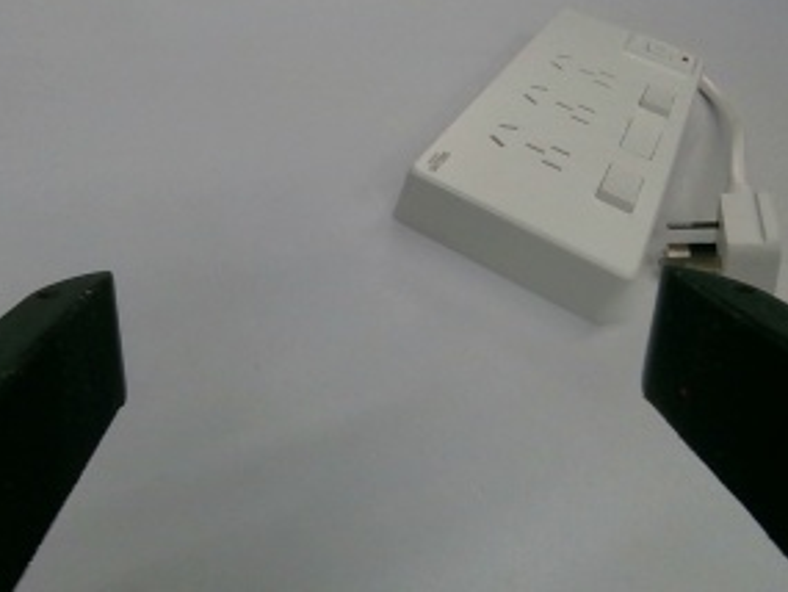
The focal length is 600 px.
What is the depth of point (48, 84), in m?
0.264
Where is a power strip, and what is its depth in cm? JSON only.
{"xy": [535, 189], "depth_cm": 22.1}
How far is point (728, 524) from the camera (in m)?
0.167
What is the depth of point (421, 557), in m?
0.149
